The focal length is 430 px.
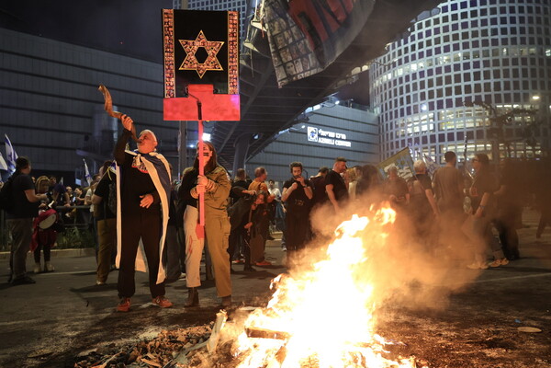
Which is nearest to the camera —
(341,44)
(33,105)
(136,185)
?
(136,185)

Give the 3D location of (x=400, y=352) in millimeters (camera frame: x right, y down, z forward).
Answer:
(927, 1247, 3150)

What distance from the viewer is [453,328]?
3.87 m

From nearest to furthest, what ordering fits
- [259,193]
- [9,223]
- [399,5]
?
1. [9,223]
2. [259,193]
3. [399,5]

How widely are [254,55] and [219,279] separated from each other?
1578 centimetres

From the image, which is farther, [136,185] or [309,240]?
[309,240]

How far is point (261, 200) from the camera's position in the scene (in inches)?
334

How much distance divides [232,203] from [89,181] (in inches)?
819

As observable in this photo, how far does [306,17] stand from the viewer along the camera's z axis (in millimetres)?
16688

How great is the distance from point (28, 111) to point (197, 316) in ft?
168

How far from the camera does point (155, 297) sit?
17.1ft

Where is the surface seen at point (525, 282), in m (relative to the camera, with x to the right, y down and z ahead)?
(3.54, 1.39, 6.02)

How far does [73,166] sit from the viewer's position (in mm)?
50469

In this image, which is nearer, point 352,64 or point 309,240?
point 309,240

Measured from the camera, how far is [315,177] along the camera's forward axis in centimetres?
875

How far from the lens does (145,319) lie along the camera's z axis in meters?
4.52

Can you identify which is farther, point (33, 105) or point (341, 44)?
point (33, 105)

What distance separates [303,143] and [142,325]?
68542mm

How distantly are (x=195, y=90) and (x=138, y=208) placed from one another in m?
1.63

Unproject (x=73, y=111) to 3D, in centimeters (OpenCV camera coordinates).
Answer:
(-2408, -861, 5088)

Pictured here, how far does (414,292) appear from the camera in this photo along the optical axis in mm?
5629

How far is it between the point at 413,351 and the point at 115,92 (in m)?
56.5

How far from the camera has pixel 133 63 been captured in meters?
56.1
